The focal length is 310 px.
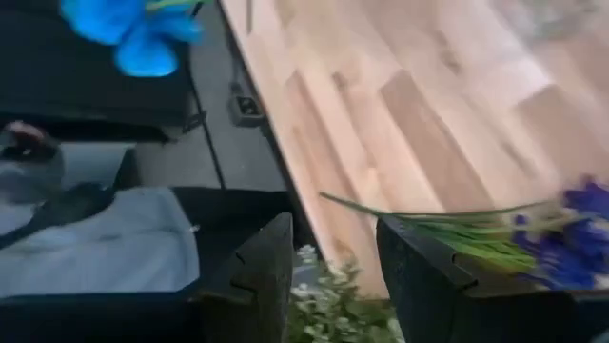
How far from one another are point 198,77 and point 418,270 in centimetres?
284.4

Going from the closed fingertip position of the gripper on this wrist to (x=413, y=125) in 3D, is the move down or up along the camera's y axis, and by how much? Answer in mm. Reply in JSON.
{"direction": "up", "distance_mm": 69}

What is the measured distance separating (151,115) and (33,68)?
73.1cm

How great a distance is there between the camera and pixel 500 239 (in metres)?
0.265

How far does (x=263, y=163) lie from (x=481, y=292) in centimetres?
195.3

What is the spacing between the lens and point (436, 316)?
6.7 centimetres

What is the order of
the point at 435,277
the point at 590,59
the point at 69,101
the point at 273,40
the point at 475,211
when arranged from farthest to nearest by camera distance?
1. the point at 69,101
2. the point at 273,40
3. the point at 475,211
4. the point at 590,59
5. the point at 435,277

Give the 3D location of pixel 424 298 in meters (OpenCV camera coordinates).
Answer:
(0.027, 0.030, 0.072)

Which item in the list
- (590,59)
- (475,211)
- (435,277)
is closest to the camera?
(435,277)

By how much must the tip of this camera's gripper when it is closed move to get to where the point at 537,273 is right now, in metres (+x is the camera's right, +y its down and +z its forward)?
(0.153, 0.055, 0.111)

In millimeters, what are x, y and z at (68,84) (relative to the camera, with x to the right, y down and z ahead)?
(-1582, -574, 1988)

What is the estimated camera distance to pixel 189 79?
2700 millimetres

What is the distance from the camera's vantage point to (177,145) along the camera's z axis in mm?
2960

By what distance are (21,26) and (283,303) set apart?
2.643m

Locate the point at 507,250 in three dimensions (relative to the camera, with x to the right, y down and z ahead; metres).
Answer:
(0.162, 0.064, 0.252)

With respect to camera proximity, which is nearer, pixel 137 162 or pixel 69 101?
pixel 69 101

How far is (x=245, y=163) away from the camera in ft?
6.963

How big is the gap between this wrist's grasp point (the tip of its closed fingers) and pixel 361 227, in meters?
0.280

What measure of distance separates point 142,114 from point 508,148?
2.590m

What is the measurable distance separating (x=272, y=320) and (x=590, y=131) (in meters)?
0.274

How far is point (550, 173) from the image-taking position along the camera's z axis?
24.5cm

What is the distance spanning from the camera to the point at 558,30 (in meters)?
0.239

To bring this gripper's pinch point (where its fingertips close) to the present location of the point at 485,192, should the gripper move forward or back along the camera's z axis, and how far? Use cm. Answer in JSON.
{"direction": "forward", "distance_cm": 17.0}

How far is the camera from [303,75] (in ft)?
1.452

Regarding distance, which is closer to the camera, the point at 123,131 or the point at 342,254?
the point at 342,254

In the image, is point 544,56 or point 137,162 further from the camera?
point 137,162

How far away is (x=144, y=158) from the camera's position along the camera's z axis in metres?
3.677
